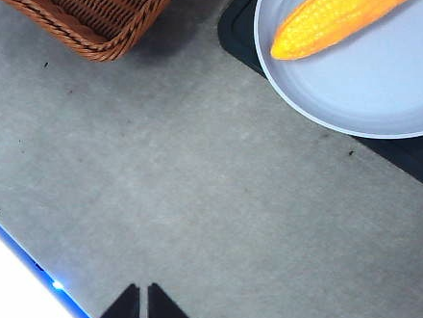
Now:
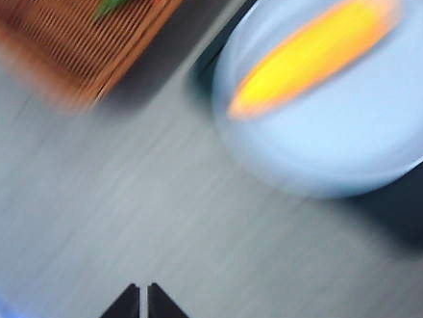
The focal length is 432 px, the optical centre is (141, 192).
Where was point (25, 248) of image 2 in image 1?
[55, 205]
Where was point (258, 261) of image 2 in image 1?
[297, 217]
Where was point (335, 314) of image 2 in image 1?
[380, 272]
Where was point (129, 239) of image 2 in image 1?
[161, 196]
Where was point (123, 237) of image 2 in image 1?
[155, 194]
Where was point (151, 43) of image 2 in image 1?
out of view
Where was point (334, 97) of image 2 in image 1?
[385, 38]
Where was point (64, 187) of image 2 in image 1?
[93, 143]
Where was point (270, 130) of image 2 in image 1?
[313, 76]
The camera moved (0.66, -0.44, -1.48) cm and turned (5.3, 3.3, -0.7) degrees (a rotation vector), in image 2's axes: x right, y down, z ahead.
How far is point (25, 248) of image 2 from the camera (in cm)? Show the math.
In image 1: (55, 205)
Lens distortion: small
Without the rotation = (55, 205) rotated by (-5.3, -3.3, 0.7) degrees = (28, 244)
Shift in y = 244 - 248 = -4 px, too small to triangulate
Estimated depth ≈ 42.7 cm
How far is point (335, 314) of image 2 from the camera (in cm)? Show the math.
In image 1: (380, 272)
Lens distortion: small
Without the rotation = (380, 272) rotated by (-5.3, -3.3, 0.7) degrees = (352, 314)
Shift in x = 352 - 335 = 17 px
Pixels from centre = 352 - 141 = 211 px
Depth = (focal length × move right - pixels from centre × move ahead) / shift = (432 × 0.66 - 211 × (-1.48)) / 17 = (285.12 - (-312.28)) / 17 = 597.4 / 17 = 35.1 cm
